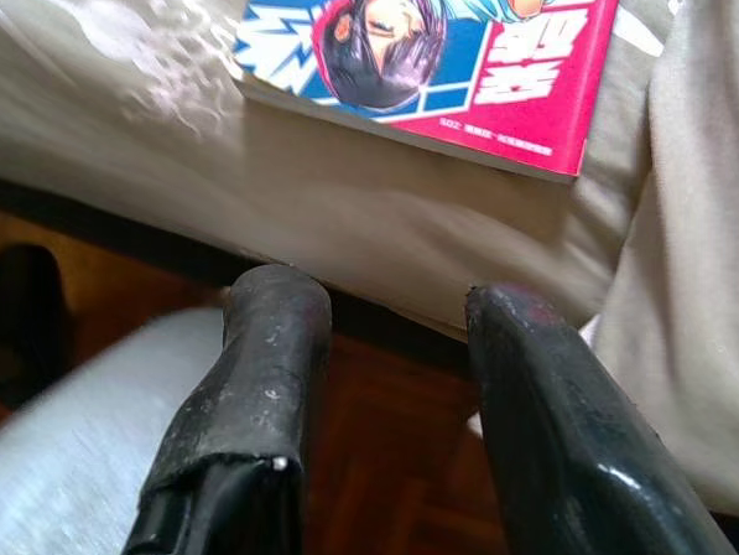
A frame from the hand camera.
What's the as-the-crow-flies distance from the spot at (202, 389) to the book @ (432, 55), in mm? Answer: Approx. 191 mm.
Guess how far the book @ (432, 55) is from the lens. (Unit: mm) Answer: Approx. 211 mm.
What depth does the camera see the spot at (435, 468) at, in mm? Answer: Approx. 847 mm.
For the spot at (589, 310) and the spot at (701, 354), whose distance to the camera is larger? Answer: The spot at (589, 310).
